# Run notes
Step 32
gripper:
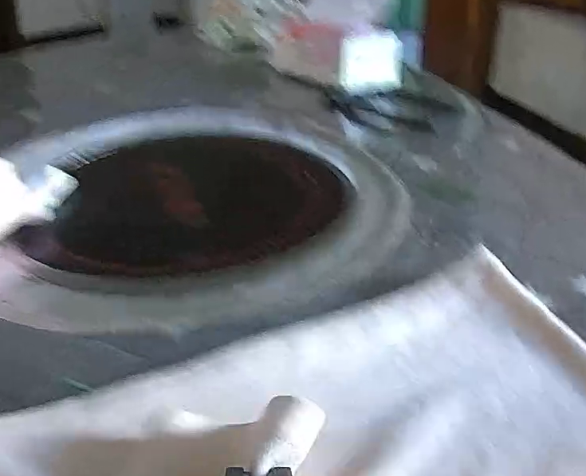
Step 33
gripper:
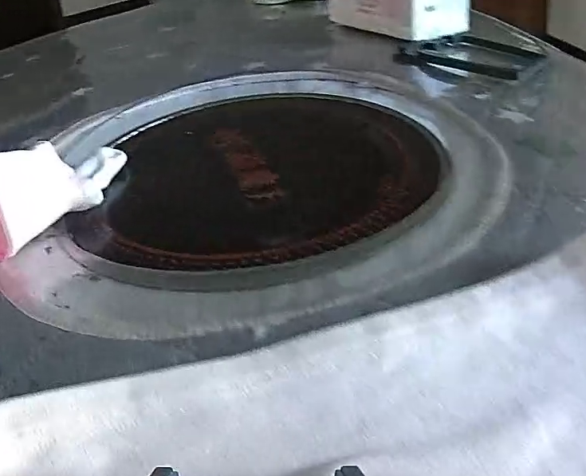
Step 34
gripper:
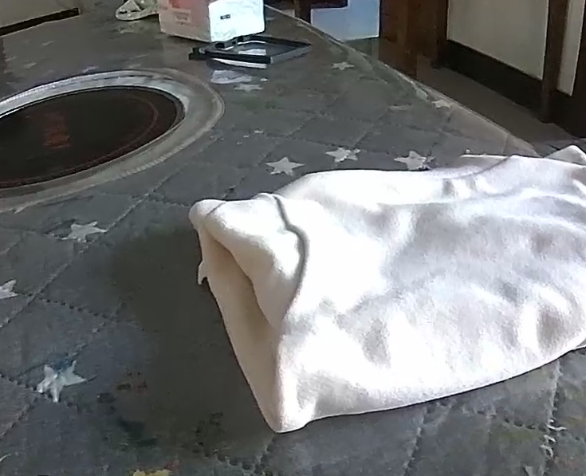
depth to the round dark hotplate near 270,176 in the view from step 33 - 34.7 cm
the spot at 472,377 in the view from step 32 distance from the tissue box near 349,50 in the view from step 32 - 42.2 cm
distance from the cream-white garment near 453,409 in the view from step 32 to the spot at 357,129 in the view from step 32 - 33.1 cm
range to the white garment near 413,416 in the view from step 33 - 18.3 cm
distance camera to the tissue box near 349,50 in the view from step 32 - 58.2 cm
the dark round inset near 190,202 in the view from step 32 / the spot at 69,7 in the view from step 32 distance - 413.6 cm
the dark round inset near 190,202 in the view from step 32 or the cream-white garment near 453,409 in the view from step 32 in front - The cream-white garment
